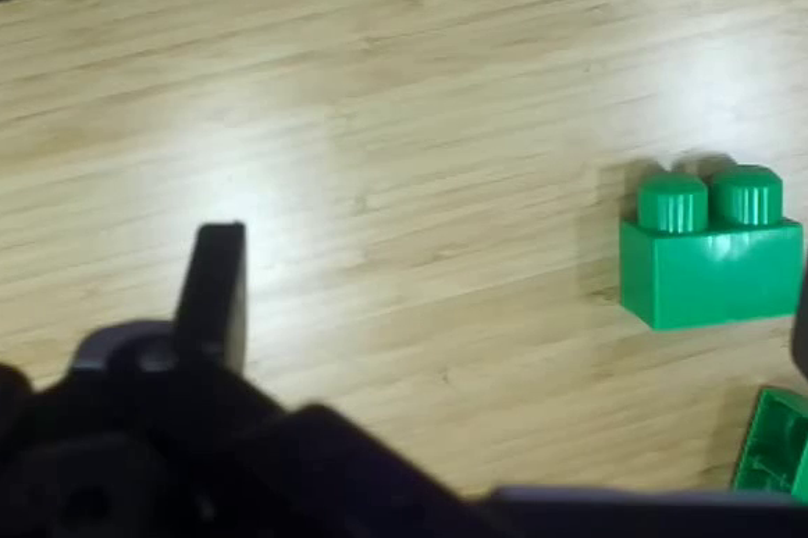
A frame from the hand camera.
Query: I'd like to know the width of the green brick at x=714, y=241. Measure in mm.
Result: Roughly 71 millimetres.
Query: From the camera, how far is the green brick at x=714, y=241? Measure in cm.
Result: Depth: 40.3 centimetres.
